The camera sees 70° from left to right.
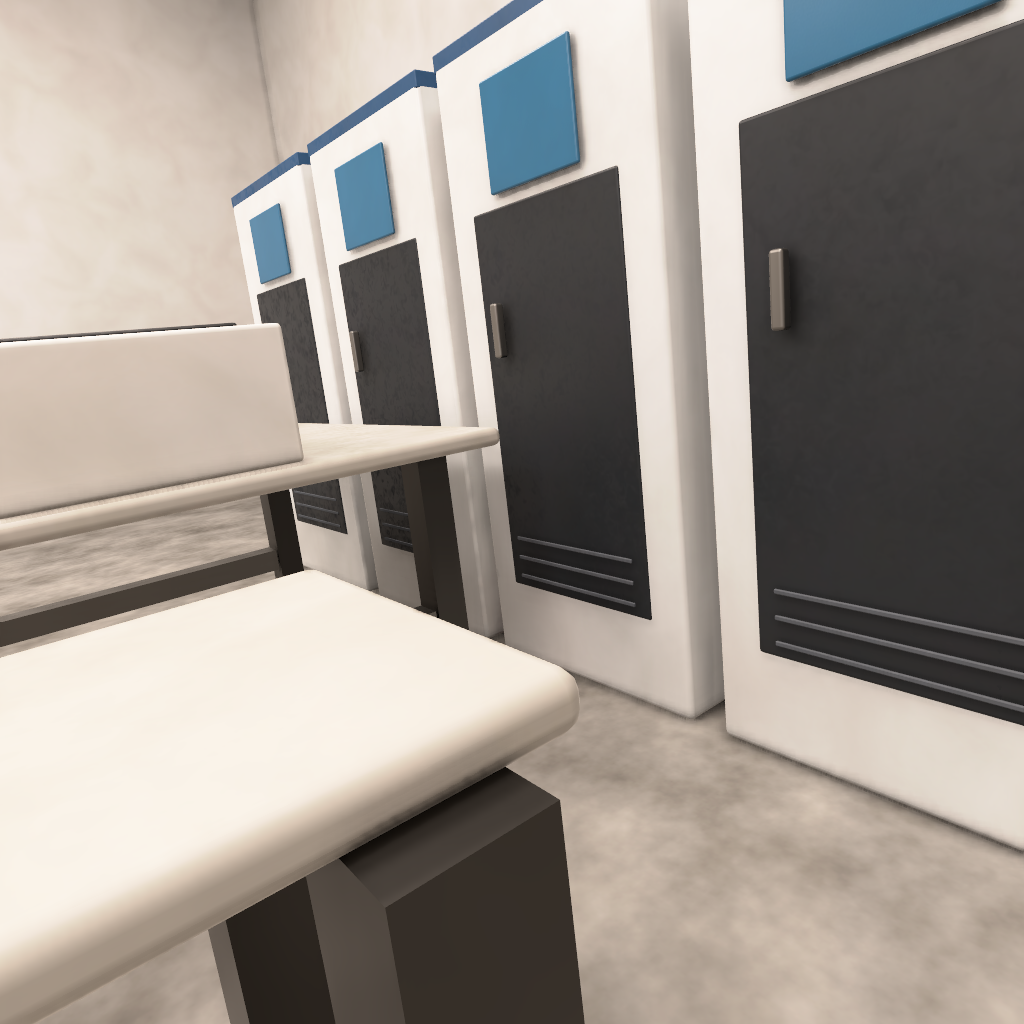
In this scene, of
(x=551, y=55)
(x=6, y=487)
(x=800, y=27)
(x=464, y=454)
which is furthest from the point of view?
(x=464, y=454)

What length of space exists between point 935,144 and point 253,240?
288.2cm

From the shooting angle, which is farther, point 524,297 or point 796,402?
point 524,297

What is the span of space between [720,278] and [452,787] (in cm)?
134.1

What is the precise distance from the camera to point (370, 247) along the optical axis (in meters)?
2.56

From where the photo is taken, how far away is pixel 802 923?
3.980ft

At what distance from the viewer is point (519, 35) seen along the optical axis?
5.910 ft

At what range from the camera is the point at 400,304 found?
97.89 inches

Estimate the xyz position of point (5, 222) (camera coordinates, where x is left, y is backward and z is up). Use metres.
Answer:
(3.459, -5.014, 1.977)

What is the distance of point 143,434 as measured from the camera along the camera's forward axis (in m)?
1.51

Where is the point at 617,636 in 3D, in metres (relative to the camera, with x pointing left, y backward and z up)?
(-0.289, -2.014, -0.342)

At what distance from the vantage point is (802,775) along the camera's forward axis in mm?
1602

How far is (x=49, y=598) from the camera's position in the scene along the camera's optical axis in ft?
12.24

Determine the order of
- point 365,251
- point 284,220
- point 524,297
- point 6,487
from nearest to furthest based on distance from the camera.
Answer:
point 6,487, point 524,297, point 365,251, point 284,220

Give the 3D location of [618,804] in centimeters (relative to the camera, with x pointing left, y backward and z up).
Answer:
(-22.8, -157.5, -62.7)

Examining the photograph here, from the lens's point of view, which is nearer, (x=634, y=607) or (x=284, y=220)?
(x=634, y=607)

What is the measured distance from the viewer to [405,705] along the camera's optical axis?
1.560ft

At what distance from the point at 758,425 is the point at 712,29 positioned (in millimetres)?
767

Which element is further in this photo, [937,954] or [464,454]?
[464,454]

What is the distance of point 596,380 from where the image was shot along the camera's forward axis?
185.3 centimetres

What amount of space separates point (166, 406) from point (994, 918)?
1.77 meters

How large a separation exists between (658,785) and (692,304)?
1091 mm

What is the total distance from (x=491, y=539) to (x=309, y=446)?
0.73m
